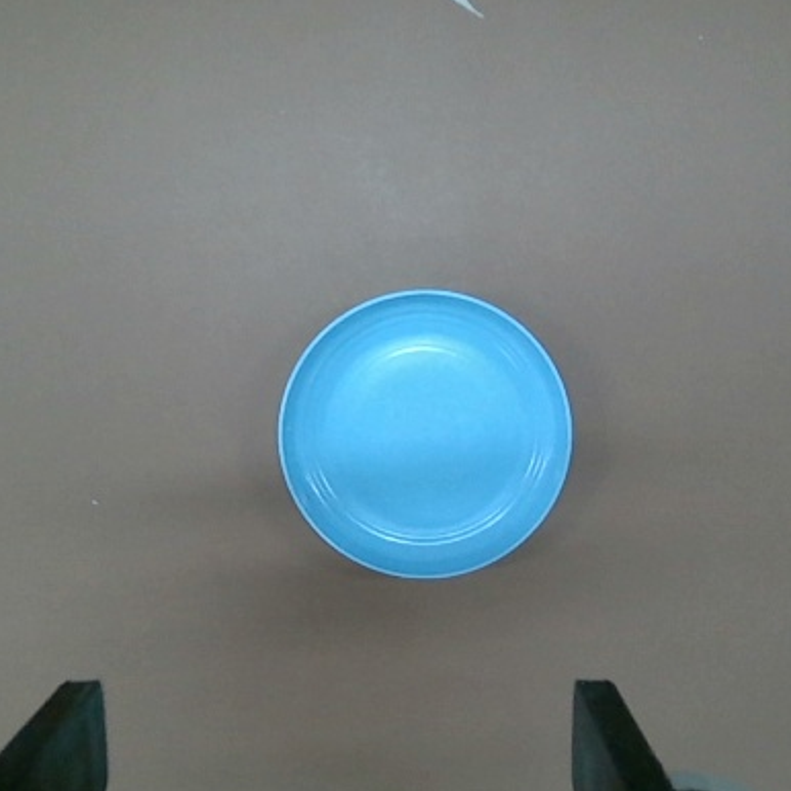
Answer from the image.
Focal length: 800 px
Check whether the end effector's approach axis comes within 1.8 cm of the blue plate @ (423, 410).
No
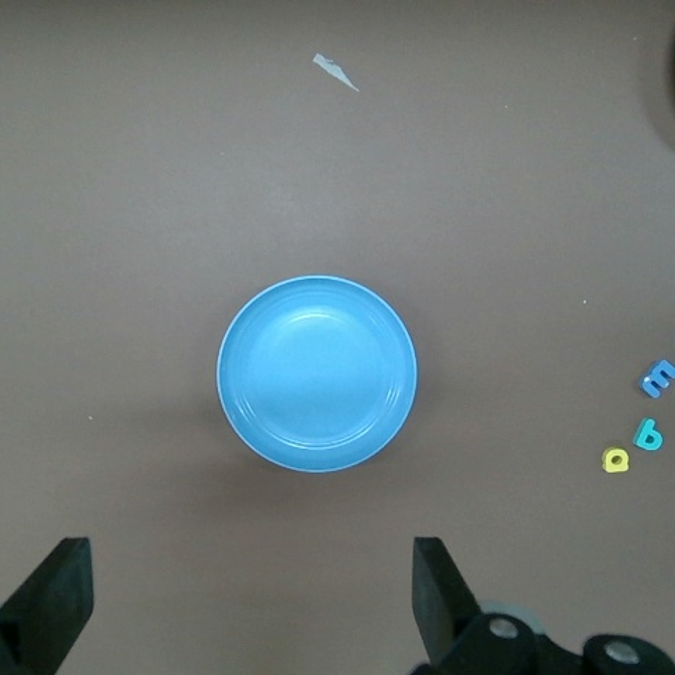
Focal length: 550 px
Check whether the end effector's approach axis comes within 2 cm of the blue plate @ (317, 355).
No
